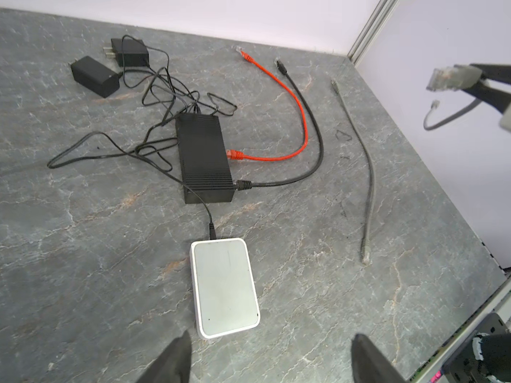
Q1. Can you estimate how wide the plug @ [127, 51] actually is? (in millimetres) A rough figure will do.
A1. About 46 mm across.

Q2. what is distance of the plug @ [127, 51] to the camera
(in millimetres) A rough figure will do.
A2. Roughly 401 mm from the viewpoint.

